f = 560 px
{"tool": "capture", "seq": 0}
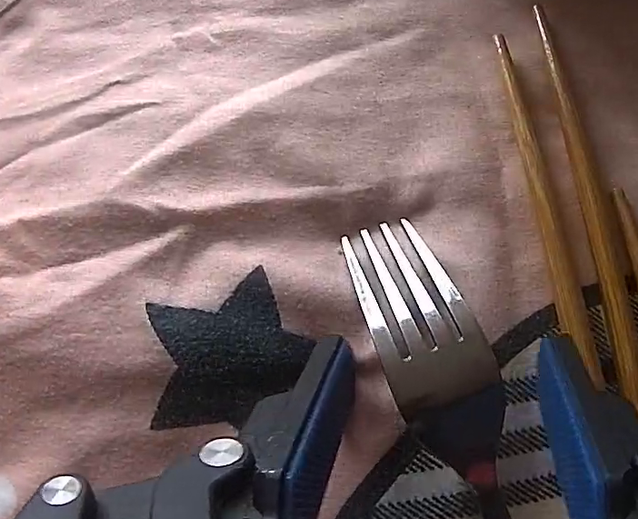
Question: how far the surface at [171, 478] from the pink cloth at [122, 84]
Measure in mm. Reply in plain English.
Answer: Best guess: 123 mm.

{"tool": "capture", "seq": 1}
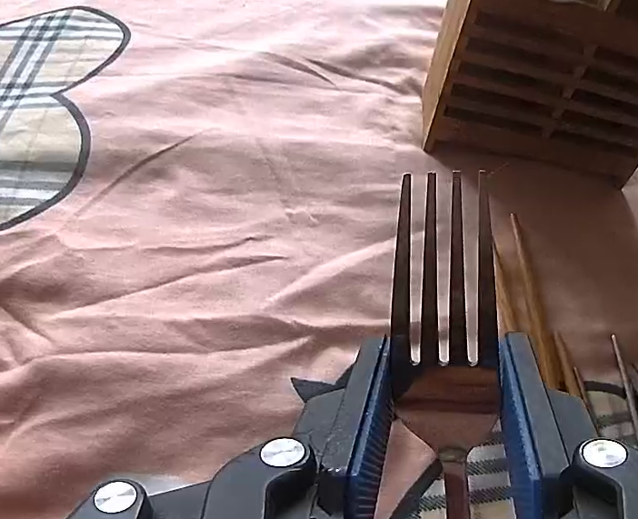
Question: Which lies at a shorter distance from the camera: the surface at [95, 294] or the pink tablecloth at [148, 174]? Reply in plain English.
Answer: Closer: the surface at [95, 294]

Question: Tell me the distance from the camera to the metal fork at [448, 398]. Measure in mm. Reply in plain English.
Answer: I'd say 121 mm.

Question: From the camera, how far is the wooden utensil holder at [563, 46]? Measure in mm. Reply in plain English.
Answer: Roughly 256 mm.

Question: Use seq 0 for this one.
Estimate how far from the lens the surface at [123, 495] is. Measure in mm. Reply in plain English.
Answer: About 83 mm.

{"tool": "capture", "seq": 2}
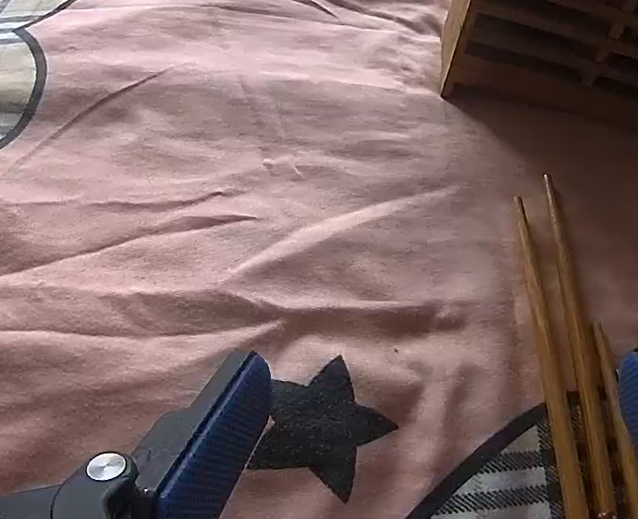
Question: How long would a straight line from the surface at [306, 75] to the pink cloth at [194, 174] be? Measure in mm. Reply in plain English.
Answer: Looks like 76 mm.

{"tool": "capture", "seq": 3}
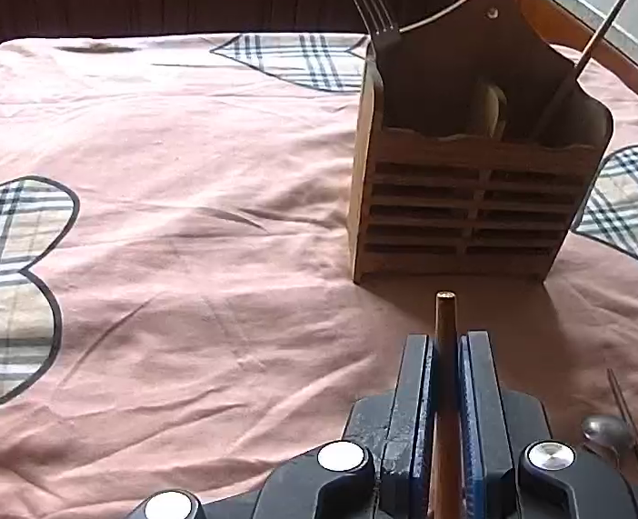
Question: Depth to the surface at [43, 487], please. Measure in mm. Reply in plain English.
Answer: Estimated at 247 mm.

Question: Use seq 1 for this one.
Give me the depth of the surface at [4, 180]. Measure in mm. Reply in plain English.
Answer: I'd say 263 mm.

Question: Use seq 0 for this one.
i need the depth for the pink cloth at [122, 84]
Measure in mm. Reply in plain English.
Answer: 160 mm or so.

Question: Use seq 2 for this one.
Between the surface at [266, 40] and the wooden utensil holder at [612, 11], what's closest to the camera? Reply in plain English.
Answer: I'd say the wooden utensil holder at [612, 11].

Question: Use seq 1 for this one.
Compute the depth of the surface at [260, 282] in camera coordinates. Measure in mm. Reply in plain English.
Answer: I'd say 249 mm.

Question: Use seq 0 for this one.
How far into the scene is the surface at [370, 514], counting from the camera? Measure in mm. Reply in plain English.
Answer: 116 mm or so.

